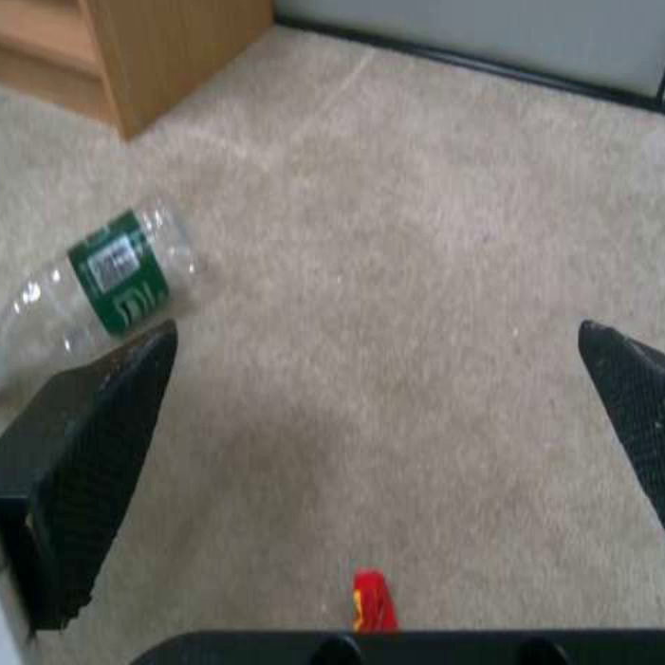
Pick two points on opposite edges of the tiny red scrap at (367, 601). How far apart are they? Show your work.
Real size ≈ 2.2 cm
Edge pixels: (352, 601), (393, 601)
Size in the image = 393 − 352 = 41 px
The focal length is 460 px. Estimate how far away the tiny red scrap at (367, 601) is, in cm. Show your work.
Distance = focal length × real size / size in the image = 460 × 2.2 / 41 = 24.7 cm
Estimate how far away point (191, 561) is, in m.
0.264
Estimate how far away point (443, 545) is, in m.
0.260
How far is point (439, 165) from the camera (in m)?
0.484
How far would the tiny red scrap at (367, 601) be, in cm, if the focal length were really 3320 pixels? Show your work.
Distance = focal length × real size / size in the image = 3320 × 2.2 / 41 = 178.1 cm
